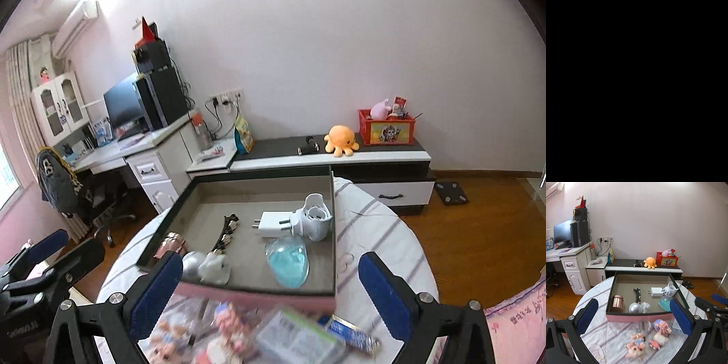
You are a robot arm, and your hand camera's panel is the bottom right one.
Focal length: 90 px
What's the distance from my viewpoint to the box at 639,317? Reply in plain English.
The picture puts the box at 639,317 at a depth of 238 millimetres.
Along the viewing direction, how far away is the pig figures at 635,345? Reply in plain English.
The picture puts the pig figures at 635,345 at a depth of 165 millimetres.
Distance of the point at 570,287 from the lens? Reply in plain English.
The estimated depth of the point at 570,287 from the camera is 1258 millimetres.
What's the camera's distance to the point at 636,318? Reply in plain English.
The distance from the camera to the point at 636,318 comes out to 238 millimetres.
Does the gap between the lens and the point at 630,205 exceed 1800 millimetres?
Nope
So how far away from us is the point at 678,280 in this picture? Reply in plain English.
The picture puts the point at 678,280 at a depth of 1286 millimetres.
